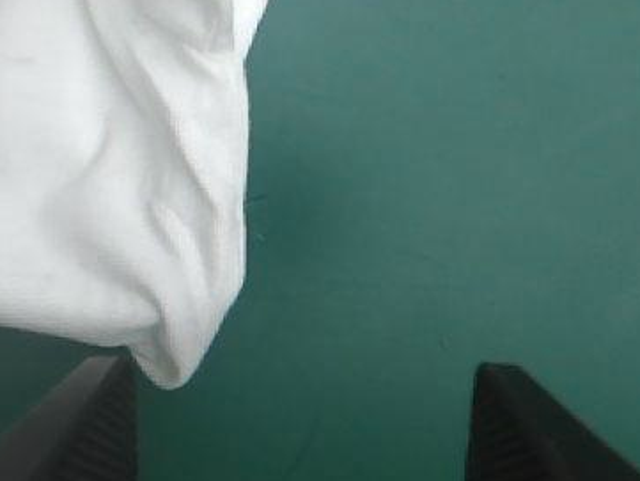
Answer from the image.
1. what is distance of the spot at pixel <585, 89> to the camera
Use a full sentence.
Seen from the camera, the spot at pixel <585, 89> lies at a depth of 23.2 centimeters.
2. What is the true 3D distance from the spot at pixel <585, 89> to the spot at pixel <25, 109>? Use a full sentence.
In the real scene, the spot at pixel <585, 89> and the spot at pixel <25, 109> are separated by 14.2 centimeters, point to point.
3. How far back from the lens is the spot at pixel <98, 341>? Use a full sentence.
Along the camera's viewing axis, the spot at pixel <98, 341> is 20.5 centimeters out.
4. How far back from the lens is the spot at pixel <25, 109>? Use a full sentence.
The scene depth at the spot at pixel <25, 109> is 20.0 centimeters.
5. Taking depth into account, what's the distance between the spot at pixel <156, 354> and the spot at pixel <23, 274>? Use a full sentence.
In the real scene, the spot at pixel <156, 354> and the spot at pixel <23, 274> are separated by 3.7 centimeters, point to point.
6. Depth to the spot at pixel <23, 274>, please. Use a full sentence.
From the viewpoint of this photo, the spot at pixel <23, 274> is 19.9 centimeters away.
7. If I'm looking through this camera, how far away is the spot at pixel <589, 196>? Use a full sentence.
Looking through the camera, the spot at pixel <589, 196> is about 23.7 centimeters away.
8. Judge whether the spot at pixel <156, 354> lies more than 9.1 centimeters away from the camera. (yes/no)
yes
